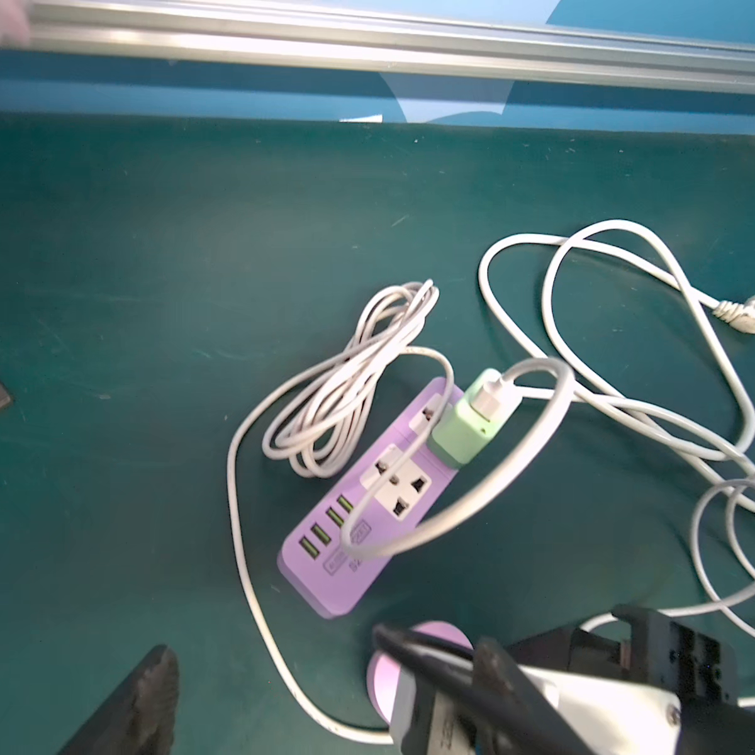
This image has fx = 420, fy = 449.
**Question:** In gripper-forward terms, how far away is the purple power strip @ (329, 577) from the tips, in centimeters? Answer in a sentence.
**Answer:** Along the tool axis, the purple power strip @ (329, 577) sits beyond the tool tip by 9.9 centimeters.

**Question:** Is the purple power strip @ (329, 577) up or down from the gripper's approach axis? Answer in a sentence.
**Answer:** In the tool frame, pointing straight at the purple power strip @ (329, 577) requires the gripper to move down.

